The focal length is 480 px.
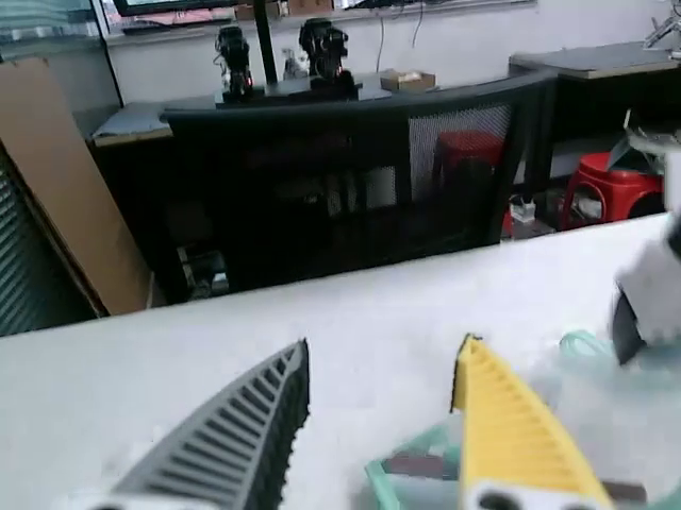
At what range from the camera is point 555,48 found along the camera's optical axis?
231.9 centimetres

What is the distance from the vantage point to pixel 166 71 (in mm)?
2103

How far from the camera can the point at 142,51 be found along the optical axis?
2.056 meters

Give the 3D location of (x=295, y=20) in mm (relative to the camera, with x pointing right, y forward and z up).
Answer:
(-190, 2046, 980)

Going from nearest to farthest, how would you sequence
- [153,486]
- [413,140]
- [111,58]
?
[153,486], [413,140], [111,58]

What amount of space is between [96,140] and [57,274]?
2.125ft

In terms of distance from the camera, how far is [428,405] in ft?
1.213

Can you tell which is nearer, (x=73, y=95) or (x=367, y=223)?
(x=367, y=223)

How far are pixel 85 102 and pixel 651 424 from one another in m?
1.808

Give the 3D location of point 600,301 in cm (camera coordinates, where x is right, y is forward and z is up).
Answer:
(24.3, 45.1, -4.6)

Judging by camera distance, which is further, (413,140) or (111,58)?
(111,58)

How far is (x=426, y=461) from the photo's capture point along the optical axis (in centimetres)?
30.5

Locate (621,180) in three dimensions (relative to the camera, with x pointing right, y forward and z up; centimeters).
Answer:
(85.3, 146.1, 21.7)

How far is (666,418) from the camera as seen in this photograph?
1.083 ft

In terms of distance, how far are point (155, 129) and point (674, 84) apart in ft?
6.341

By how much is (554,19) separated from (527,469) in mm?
2639

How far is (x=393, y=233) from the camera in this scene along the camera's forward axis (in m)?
0.742

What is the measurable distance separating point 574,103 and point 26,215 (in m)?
1.865

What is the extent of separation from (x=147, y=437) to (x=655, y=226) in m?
0.570

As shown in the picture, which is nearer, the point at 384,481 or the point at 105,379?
the point at 384,481

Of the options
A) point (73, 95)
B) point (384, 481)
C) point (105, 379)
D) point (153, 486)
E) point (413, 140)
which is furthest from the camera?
point (73, 95)

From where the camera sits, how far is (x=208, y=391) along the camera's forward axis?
417 millimetres

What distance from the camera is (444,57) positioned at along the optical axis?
2.258 meters
